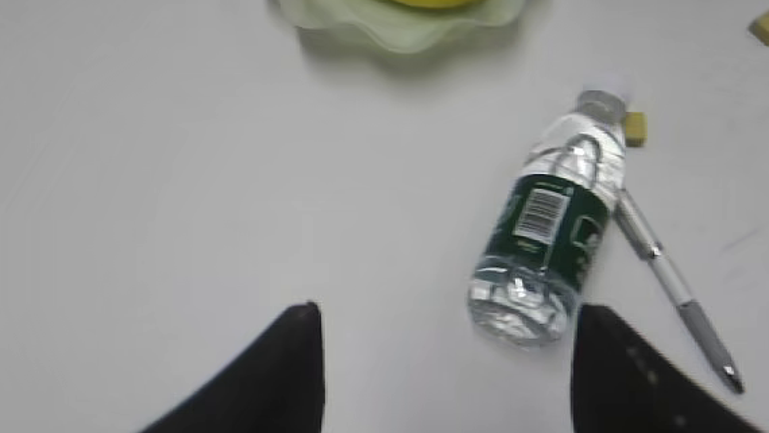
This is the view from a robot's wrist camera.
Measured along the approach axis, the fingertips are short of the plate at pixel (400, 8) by 42 centimeters.
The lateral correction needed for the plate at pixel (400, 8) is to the left.
